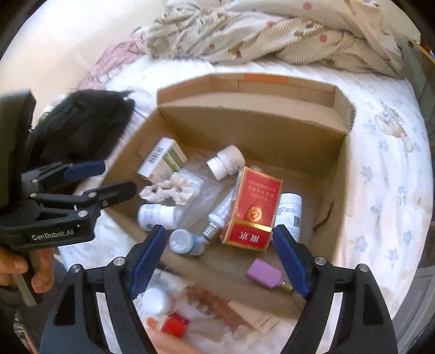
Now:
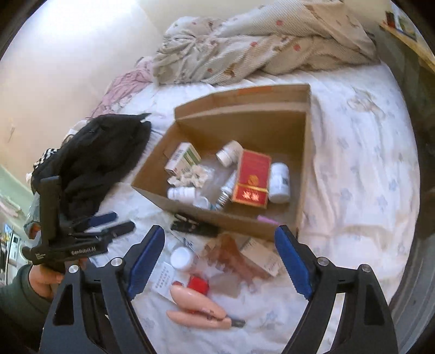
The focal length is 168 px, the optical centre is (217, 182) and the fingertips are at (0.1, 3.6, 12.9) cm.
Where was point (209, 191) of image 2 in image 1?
[193, 213]
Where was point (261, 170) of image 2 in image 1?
[267, 200]
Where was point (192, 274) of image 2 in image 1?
[169, 315]
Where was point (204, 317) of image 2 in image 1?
out of view
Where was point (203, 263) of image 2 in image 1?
[182, 302]
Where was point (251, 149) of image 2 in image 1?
[255, 161]
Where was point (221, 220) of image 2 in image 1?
[206, 275]
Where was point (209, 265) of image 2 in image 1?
[189, 304]
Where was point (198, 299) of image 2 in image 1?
[173, 344]
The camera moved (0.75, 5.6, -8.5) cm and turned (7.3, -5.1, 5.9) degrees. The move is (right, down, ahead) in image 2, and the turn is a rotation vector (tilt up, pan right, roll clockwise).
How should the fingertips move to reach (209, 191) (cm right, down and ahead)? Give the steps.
In image 1: (193, 213)
Lens distortion: small
Corrected for the turn = (193, 213) rotated by (-7.3, 5.1, -5.9) degrees = (212, 237)
Disparity in y = 237 - 191 = 46 px
Pixels from centre = 237 - 182 = 55 px
Depth = (focal length × move down - pixels from centre × move ahead) / disparity = (168 × 5.6 - 55 × (-8.5)) / 46 = (940.8 - (-467.5)) / 46 = 1408.3 / 46 = 30.6 cm
Right of the camera = (x - centre x) × depth / focal length = (209 - 217) × 30.6 / 168 = -1.5 cm
Down from the camera = (y - centre y) × depth / focal length = (191 - 182) × 30.6 / 168 = 1.6 cm
Offset = (right, down, depth) - fingertips = (-1.5, 1.6, 30.6) - (0.1, 3.6, 12.9) = (-1.6, -2.0, 17.7) cm
If I closed now, would that point be between the fingertips? no
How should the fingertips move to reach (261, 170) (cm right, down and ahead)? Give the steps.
In image 1: (267, 200)
Lens distortion: small
Corrected for the turn = (267, 200) rotated by (-7.3, 5.1, -5.9) degrees = (288, 217)
Disparity in y = 217 - 170 = 47 px
Pixels from centre = 217 - 182 = 35 px
Depth = (focal length × move down - pixels from centre × move ahead) / disparity = (168 × 5.6 - 35 × (-8.5)) / 47 = (940.8 - (-297.5)) / 47 = 1238.3 / 47 = 26.3 cm
Right of the camera ≈ 7.1 cm
Down from the camera ≈ -1.9 cm
Offset = (right, down, depth) - fingertips = (7.1, -1.9, 26.3) - (0.1, 3.6, 12.9) = (7.0, -5.5, 13.4) cm
If I closed now, would that point be between the fingertips? no
